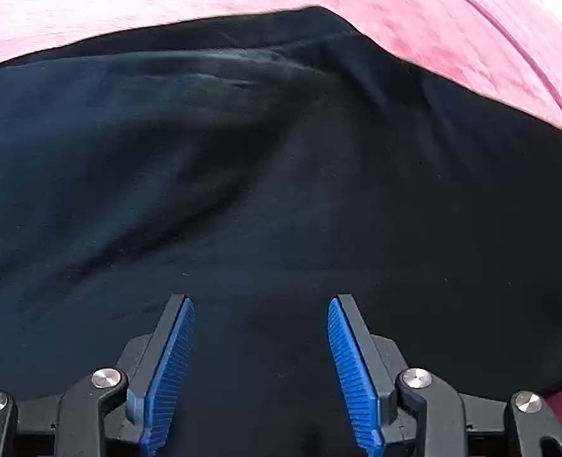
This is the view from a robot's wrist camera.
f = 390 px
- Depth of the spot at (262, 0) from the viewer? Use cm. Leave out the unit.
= 26.8
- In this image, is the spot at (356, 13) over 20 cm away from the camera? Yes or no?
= yes
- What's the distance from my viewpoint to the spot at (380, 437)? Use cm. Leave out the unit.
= 6.9
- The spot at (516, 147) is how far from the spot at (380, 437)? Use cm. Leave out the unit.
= 25.4
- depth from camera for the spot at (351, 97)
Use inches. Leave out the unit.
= 8.5
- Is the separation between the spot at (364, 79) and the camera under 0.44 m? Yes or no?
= yes
